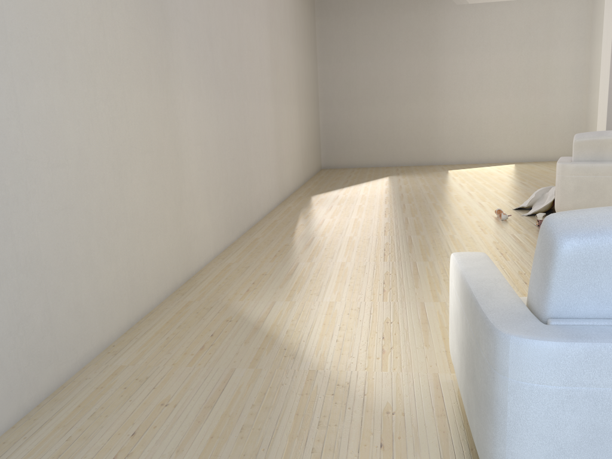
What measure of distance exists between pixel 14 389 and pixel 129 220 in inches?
45.7

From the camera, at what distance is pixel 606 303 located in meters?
1.30

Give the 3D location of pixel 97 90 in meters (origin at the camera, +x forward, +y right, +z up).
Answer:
(2.67, -1.05, 0.70)

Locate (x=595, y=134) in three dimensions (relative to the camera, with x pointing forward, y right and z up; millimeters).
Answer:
(4846, 2648, 866)

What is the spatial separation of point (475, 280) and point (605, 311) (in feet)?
1.39

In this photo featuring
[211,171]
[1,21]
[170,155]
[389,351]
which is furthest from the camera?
[211,171]

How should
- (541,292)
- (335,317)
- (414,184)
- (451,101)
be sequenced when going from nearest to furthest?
(541,292) < (335,317) < (414,184) < (451,101)

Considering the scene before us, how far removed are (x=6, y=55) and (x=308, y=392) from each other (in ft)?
5.82

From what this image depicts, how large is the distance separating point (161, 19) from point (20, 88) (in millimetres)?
1577

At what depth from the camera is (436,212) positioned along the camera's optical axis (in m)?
5.95

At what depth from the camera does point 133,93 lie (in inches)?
120

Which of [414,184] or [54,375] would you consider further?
[414,184]

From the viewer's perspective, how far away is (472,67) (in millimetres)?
10785

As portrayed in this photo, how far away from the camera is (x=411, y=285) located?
11.4 feet

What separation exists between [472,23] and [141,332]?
9977 mm

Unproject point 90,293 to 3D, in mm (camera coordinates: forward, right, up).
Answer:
(2575, -1047, -309)

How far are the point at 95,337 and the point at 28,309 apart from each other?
0.53 meters

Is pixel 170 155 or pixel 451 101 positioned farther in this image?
pixel 451 101

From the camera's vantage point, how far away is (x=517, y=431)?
51.1 inches

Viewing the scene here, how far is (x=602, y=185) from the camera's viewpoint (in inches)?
189

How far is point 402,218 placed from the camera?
225 inches

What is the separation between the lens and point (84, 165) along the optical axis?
2.54 meters

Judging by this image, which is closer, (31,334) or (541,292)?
(541,292)
